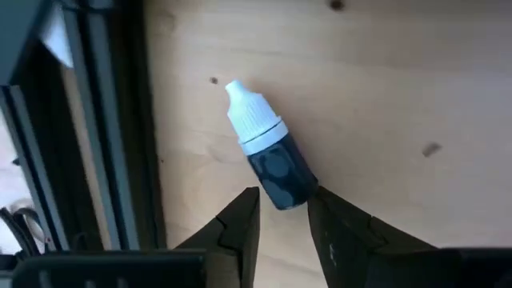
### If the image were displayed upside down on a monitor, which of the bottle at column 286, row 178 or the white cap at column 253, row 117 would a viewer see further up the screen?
the bottle

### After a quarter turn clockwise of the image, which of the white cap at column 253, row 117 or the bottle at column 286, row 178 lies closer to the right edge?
the white cap

